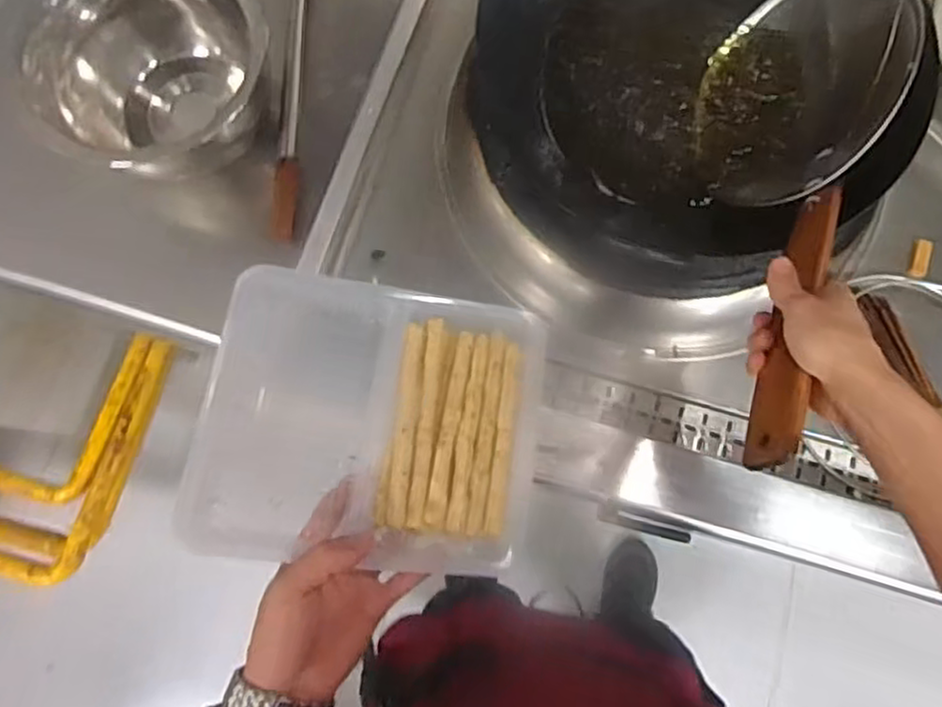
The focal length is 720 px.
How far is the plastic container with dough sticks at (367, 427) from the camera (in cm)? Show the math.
Edges: (202, 404), (534, 466)
Actual span ≈ 25.2 cm
Apparent span = √((534 − 202)² + (466 − 404)²) = 338 px
Depth = focal length × actual span ÷ apparent span = 720 × 25.2 ÷ 338 = 53.7 cm
